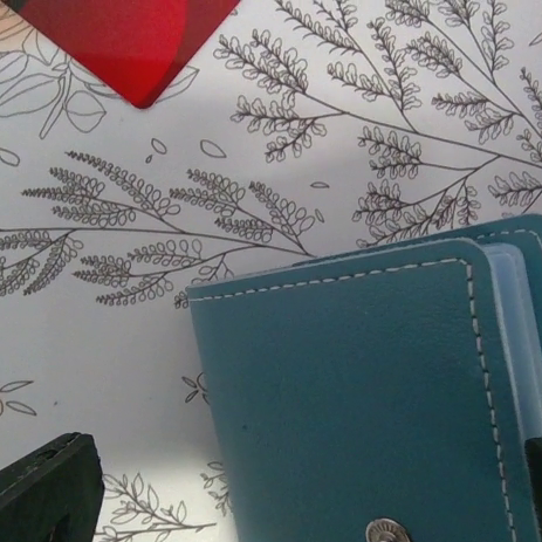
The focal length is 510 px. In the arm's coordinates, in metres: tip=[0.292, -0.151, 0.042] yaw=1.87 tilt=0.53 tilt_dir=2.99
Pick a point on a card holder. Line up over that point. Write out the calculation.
Card holder: pixel (391, 356)
Spot straight below the gripper: (311, 462)
Gap right in the image ≈ 0.011 m
Gap up in the image ≈ 0.022 m
Image right, in the arm's axes = (cos(yaw), sin(yaw)) = (cos(1.87), sin(1.87)) = (-0.295, 0.956)
Image up, in the arm's axes = (-sin(yaw), cos(yaw)) = (-0.956, -0.295)
Move = gap right × image right + gap up × image up = 0.011 × (-0.295, 0.956) + 0.022 × (-0.956, -0.295) = (-0.024, 0.004) m
Goal = tip + move = (0.292, -0.151) + (-0.024, 0.004) = (0.268, -0.147) m
Distance to move = √((-0.024)² + 0.004²) = 0.024 m
Lined up already (within 0.02 m)? 0.024 ≥ 0.02, so no
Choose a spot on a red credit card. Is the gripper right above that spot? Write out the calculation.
Red credit card: pixel (132, 40)
Spot straight below the gripper: (311, 462)
Gap right in the image ≈ -0.035 m
Gap up in the image ≈ 0.096 m
Image right, in the arm's axes = (cos(yaw), sin(yaw)) = (cos(1.87), sin(1.87)) = (-0.295, 0.956)
Image up, in the arm's axes = (-sin(yaw), cos(yaw)) = (-0.956, -0.295)
Move = gap right × image right + gap up × image up = -0.035 × (-0.295, 0.956) + 0.096 × (-0.956, -0.295) = (-0.081, -0.062) m
Goal = tip + move = (0.292, -0.151) + (-0.081, -0.062) = (0.211, -0.213) m
Distance to move = √((-0.081)² + (-0.062)²) = 0.102 m
Lined up (within 0.02 m)? 0.102 ≥ 0.02, so no
